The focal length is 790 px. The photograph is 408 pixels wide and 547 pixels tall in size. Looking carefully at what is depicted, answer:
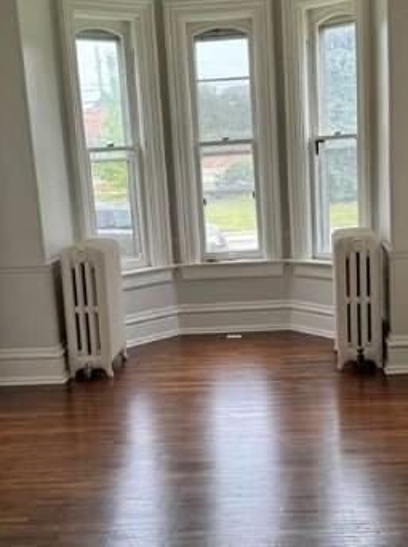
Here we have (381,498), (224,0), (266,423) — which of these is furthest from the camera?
(224,0)

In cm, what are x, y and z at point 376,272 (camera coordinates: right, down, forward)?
(112, 0, 507)

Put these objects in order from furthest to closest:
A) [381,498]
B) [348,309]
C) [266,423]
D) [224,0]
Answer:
[224,0] → [348,309] → [266,423] → [381,498]

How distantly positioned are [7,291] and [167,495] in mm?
2334

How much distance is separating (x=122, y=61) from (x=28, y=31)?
3.60 feet

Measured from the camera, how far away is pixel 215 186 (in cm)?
637

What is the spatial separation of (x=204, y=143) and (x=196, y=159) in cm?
14

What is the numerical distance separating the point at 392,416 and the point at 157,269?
2.62 metres

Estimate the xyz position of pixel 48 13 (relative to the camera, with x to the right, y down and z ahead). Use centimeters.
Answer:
(-106, -177, 560)

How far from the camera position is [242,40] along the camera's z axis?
621cm

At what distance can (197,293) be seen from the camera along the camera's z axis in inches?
255

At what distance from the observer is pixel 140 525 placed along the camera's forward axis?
317 cm

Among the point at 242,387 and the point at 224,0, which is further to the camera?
the point at 224,0

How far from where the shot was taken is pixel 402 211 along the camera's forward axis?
4958mm

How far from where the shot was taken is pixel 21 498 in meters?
3.53

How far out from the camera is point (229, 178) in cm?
634

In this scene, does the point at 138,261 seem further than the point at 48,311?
Yes

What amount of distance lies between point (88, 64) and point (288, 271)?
219 cm

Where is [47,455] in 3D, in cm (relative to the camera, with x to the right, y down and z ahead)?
(-81, 94, 405)

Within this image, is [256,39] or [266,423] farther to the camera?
[256,39]

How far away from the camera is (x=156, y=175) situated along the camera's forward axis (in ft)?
20.4

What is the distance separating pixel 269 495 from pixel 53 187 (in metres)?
2.91

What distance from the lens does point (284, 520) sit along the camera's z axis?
3110mm
